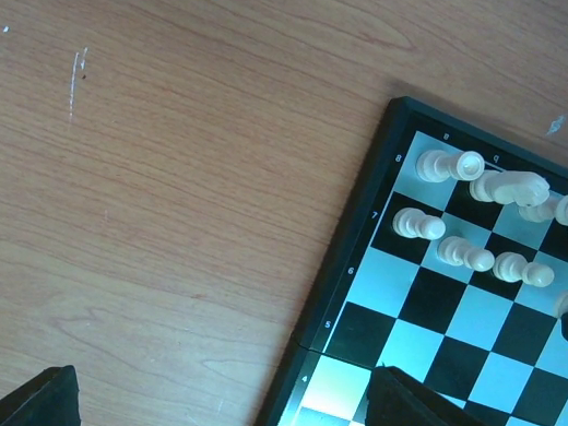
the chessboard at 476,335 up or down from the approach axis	down
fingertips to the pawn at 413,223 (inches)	6.1
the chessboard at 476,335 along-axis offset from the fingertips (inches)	4.9
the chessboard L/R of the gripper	right
